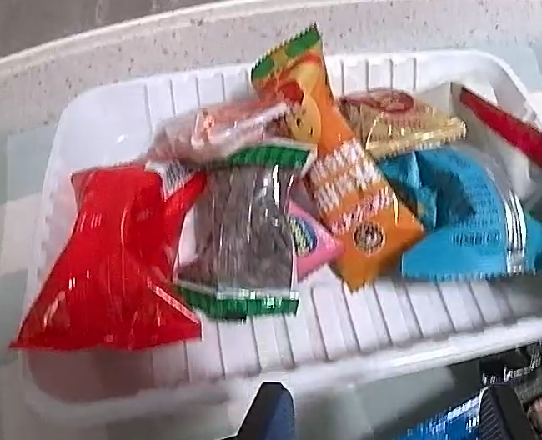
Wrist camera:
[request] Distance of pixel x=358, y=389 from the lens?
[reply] Relative to the camera, pixel x=358, y=389 sits at a depth of 20.2 centimetres.
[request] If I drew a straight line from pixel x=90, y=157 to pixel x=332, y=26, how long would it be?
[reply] A straight line from pixel x=90, y=157 to pixel x=332, y=26 would be 16.7 centimetres long.
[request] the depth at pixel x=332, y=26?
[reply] The camera is separated from pixel x=332, y=26 by 31.3 centimetres.
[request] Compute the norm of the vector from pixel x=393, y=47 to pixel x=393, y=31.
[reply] The segment joining pixel x=393, y=47 and pixel x=393, y=31 has a length of 1.2 centimetres.
